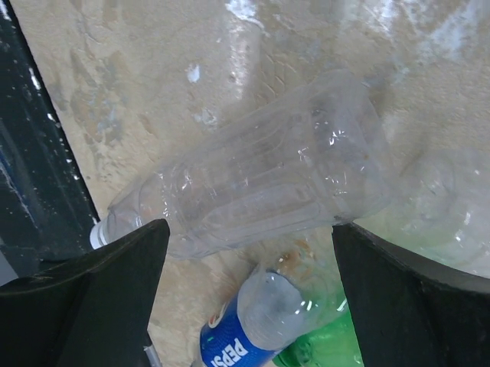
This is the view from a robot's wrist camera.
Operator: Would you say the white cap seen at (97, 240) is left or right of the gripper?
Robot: left
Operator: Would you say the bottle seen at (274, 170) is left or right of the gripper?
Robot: right
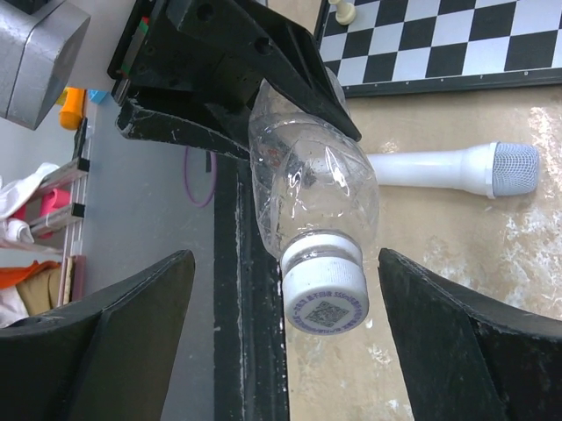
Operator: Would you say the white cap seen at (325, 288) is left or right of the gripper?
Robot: right
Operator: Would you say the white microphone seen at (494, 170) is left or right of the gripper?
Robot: right
